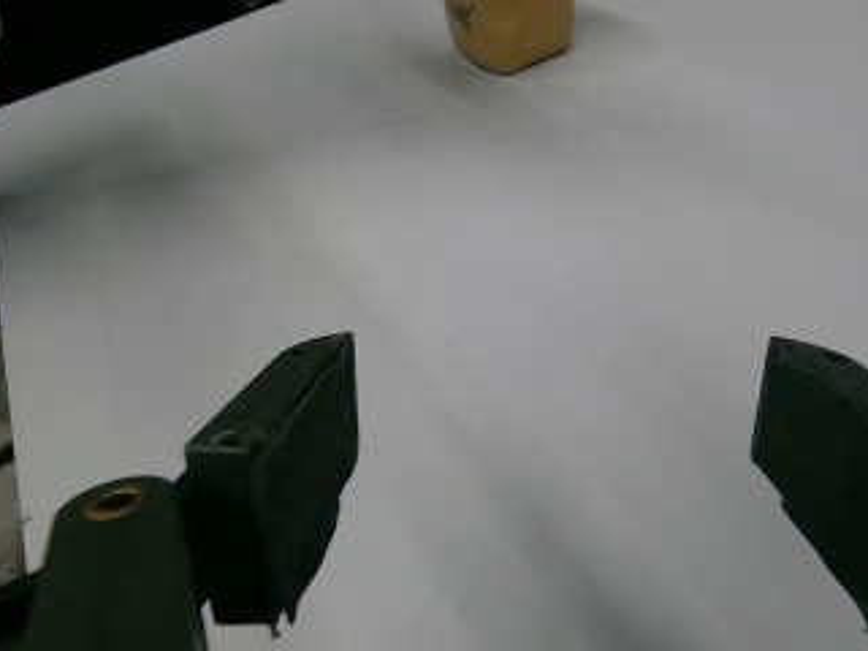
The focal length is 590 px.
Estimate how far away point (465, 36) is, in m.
0.36
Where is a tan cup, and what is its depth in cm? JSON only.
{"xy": [508, 33], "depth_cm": 33.9}
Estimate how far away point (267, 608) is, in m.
0.07
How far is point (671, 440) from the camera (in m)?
0.18
